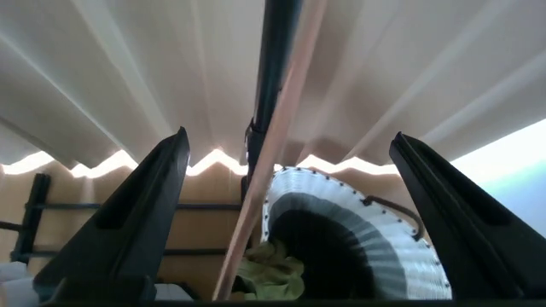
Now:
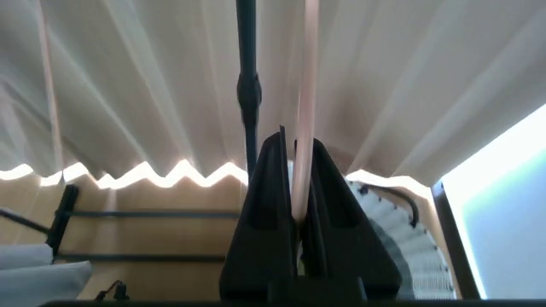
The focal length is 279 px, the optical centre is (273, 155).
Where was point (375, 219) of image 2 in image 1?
[375, 225]
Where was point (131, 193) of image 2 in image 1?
[110, 182]
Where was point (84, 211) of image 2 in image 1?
[59, 203]
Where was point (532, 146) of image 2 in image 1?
[537, 149]
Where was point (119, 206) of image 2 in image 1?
[98, 197]
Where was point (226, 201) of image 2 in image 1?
[215, 190]
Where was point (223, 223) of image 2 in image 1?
[213, 214]
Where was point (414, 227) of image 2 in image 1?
[416, 240]
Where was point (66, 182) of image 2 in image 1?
[34, 170]
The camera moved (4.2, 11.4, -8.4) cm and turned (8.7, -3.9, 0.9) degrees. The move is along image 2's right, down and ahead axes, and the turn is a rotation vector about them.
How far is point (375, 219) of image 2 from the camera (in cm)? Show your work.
Same point in image 1: (375, 225)
Lens distortion: small
Corrected for the turn = (375, 225) rotated by (-8.7, 3.9, -0.9) degrees = (405, 273)
Shift in y = 273 - 219 = 54 px
Pixels from centre = 273 - 155 = 118 px
Depth = (focal length · move down - pixels from centre · move ahead) / shift = (279 · 11.4 - 118 · (-8.4)) / 54 = (3180.6 - (-991.2)) / 54 = 4171.8 / 54 = 77.3 cm
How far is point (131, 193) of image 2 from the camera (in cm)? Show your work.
Same point in image 1: (110, 182)
Lens distortion: small
Corrected for the turn = (110, 182) rotated by (-8.7, 3.9, -0.9) degrees = (131, 226)
Shift in y = 226 - 193 = 33 px
Pixels from centre = 226 - 155 = 71 px
Depth = (focal length · move down - pixels from centre · move ahead) / shift = (279 · 11.4 - 71 · (-8.4)) / 33 = (3180.6 - (-596.4)) / 33 = 3777 / 33 = 114.5 cm
